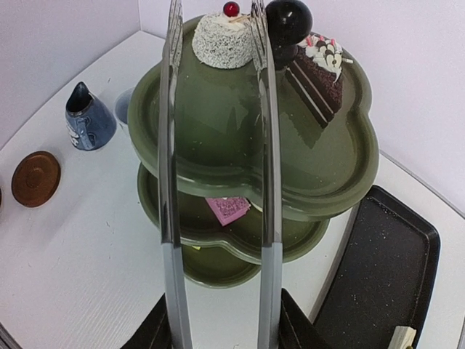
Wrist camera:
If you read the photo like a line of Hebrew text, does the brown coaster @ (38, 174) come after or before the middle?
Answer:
after
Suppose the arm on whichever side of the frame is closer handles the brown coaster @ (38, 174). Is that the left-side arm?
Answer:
yes
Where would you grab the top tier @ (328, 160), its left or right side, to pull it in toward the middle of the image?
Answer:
left
